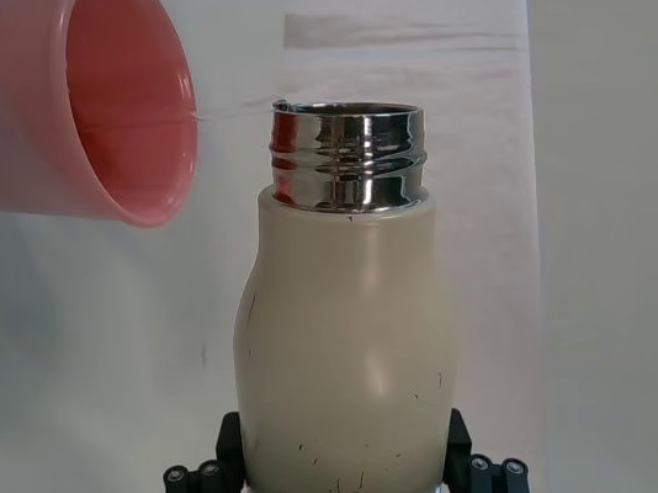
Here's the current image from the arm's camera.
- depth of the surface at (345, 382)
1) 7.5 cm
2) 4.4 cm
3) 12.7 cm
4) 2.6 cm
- 3
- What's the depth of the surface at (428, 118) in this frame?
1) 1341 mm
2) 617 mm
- 2
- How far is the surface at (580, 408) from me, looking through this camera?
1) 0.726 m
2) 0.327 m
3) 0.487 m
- 1
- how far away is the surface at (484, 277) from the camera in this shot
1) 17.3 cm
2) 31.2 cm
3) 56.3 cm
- 3
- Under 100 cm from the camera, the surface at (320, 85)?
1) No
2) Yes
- 2
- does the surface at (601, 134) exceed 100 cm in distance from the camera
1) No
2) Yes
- 1
